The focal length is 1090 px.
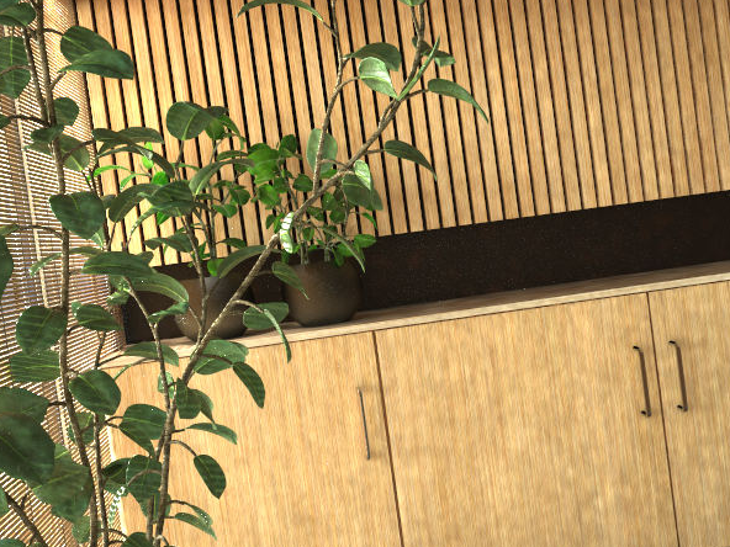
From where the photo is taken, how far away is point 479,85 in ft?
17.6

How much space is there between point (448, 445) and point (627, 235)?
161 centimetres

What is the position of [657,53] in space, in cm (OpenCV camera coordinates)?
(148, -111, 544)

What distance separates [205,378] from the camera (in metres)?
4.75

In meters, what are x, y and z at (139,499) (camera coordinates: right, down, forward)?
(-0.60, 0.60, 2.95)

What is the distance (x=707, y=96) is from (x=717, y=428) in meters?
1.70

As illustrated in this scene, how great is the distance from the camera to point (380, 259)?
18.3 feet

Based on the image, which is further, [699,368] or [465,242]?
[465,242]

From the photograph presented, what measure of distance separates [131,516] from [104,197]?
1.59m

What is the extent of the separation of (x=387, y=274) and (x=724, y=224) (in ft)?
5.88

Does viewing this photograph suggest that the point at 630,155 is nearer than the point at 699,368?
No

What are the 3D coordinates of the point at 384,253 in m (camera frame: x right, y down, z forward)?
(0.10, -0.10, 5.57)

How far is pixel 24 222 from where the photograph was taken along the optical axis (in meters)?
3.84

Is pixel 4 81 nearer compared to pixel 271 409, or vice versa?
pixel 4 81

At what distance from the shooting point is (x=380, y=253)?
5572 millimetres

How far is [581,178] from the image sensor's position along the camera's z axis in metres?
5.41

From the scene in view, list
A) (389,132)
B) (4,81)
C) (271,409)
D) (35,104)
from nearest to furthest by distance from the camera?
1. (4,81)
2. (35,104)
3. (271,409)
4. (389,132)

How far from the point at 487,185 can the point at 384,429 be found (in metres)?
1.37

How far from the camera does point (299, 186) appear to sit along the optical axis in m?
4.87

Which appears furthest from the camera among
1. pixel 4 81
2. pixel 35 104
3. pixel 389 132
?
pixel 389 132

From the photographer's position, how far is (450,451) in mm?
4805

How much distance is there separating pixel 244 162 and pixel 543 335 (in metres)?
1.88

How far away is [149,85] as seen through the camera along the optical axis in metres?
5.30
